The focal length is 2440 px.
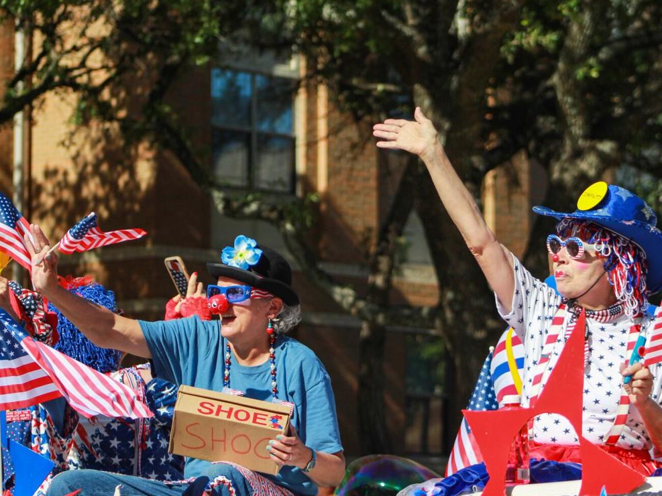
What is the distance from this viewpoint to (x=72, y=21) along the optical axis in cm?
2705

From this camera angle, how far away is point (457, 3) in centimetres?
2275

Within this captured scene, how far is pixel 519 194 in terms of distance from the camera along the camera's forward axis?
38780mm

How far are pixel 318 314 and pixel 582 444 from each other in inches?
1090

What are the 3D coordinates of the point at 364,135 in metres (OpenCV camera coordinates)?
(0.41, -1.39, 30.07)

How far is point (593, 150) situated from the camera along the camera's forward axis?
22.8 meters

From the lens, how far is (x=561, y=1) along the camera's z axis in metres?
21.0

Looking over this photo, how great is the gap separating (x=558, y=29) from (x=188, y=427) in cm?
1844

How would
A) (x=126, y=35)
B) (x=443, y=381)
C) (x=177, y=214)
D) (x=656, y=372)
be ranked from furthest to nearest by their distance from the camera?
(x=443, y=381) > (x=177, y=214) > (x=126, y=35) > (x=656, y=372)

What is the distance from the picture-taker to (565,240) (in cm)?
859

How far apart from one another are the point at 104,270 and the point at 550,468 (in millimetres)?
24420

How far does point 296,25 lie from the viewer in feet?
71.7

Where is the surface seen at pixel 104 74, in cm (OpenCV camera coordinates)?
(-288, -221, 3111)

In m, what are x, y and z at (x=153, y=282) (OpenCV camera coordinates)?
(-2.25, 0.44, 30.94)

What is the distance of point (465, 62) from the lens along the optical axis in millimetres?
21779

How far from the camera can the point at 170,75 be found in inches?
1070

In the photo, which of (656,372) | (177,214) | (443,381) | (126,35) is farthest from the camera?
(443,381)

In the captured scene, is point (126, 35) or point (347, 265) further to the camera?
point (347, 265)

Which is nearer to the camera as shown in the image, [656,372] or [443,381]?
[656,372]

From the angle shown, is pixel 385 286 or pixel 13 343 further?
pixel 385 286

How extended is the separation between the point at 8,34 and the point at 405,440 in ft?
29.1

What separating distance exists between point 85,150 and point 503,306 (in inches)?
949

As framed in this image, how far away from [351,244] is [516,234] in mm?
4894
